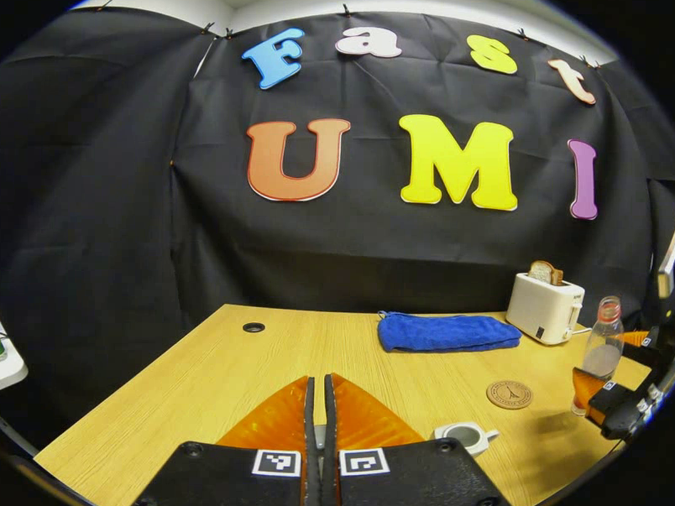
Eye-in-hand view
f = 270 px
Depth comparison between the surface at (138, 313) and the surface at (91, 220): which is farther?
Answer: surface at (138, 313)
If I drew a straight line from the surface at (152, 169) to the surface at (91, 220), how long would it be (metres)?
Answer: 0.256
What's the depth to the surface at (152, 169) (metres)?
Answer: 0.620
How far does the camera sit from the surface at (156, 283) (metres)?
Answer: 0.661
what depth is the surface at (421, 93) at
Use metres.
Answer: 0.640
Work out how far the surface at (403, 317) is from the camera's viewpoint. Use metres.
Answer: 0.628
